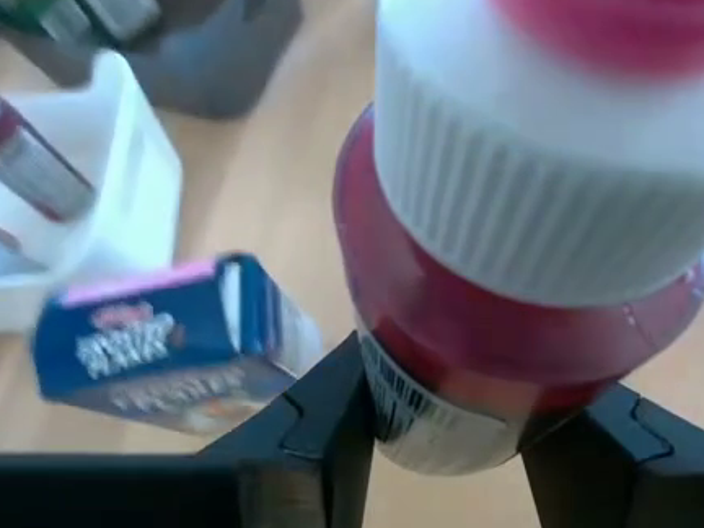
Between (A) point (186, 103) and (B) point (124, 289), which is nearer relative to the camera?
(B) point (124, 289)

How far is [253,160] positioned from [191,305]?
0.202m

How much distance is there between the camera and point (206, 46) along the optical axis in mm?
312

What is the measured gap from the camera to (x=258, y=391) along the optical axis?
0.687 ft

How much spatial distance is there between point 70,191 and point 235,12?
0.492 feet

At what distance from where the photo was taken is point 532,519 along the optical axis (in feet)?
0.797

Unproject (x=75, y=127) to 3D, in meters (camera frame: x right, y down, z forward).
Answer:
(-0.176, -0.087, 0.350)

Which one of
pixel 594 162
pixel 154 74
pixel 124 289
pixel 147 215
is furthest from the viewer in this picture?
pixel 154 74

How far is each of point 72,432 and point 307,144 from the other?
21.9 centimetres

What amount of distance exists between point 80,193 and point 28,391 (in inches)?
4.87

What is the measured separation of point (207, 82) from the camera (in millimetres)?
336

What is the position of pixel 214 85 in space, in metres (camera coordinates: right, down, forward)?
(-0.086, -0.113, 0.340)

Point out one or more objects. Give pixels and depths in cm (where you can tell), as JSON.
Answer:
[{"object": "blue box", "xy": [168, 346], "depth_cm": 17.1}, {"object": "red bottle", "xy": [519, 312]}]

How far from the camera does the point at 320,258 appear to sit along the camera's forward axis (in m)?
0.319

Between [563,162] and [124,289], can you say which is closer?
[563,162]

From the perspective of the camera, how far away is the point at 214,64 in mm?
326

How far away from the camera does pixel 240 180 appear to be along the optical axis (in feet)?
1.157

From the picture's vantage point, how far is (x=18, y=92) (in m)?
0.418
